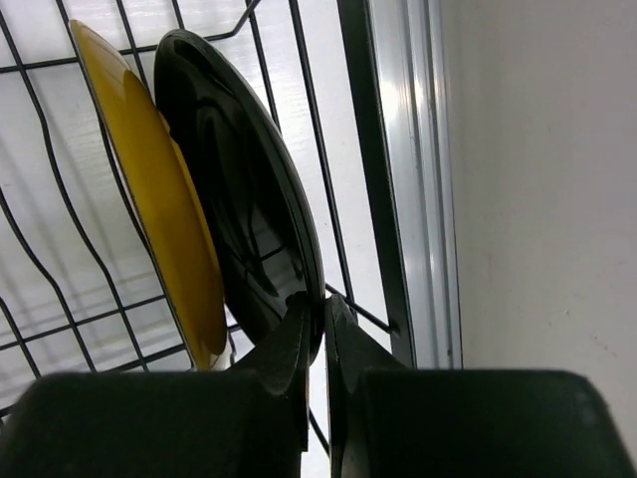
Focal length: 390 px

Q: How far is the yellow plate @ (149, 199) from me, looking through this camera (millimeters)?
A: 102
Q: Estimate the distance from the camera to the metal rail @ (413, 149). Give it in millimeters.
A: 314
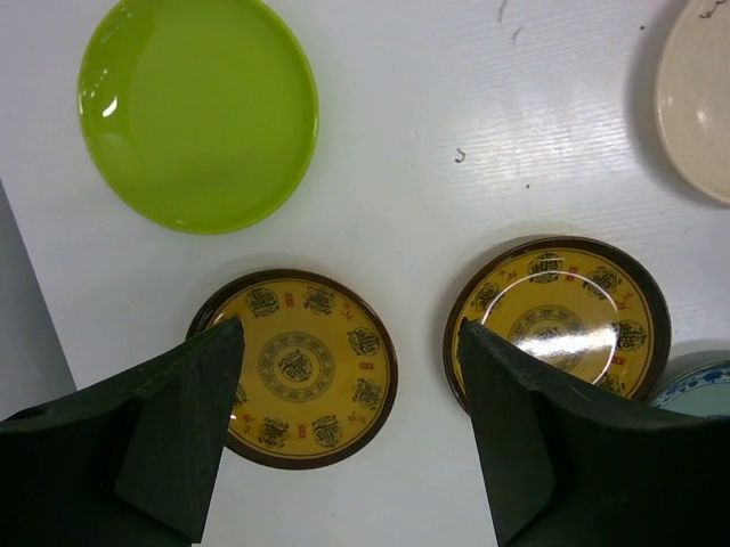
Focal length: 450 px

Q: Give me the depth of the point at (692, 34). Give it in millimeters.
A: 265
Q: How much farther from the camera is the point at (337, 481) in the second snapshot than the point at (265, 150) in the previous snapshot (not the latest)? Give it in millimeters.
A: 227
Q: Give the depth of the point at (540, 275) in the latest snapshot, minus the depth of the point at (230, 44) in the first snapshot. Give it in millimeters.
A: 76
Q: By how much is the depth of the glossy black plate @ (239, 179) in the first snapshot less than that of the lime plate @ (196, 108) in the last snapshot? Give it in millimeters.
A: 135
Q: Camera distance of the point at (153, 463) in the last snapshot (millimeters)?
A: 89
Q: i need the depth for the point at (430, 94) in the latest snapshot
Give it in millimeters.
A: 283
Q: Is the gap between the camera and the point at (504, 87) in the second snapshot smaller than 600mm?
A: Yes.
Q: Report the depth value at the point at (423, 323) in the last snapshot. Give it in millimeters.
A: 316
